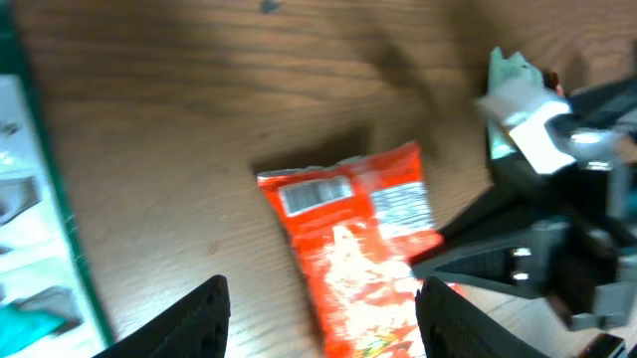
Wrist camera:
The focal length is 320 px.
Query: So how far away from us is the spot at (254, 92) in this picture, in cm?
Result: Approximately 23.4 centimetres.
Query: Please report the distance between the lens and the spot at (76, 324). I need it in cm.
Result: Approximately 16.7 centimetres.
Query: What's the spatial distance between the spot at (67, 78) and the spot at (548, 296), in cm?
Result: Approximately 30.5 centimetres.
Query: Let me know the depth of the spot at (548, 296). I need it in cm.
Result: Approximately 18.7 centimetres.
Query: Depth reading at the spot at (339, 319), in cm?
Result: Approximately 21.1 centimetres.
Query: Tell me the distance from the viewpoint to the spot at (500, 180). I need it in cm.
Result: Approximately 20.1 centimetres.
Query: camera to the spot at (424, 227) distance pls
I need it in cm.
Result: Approximately 20.2 centimetres.
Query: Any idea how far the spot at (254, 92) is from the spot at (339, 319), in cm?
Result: Approximately 16.8 centimetres.
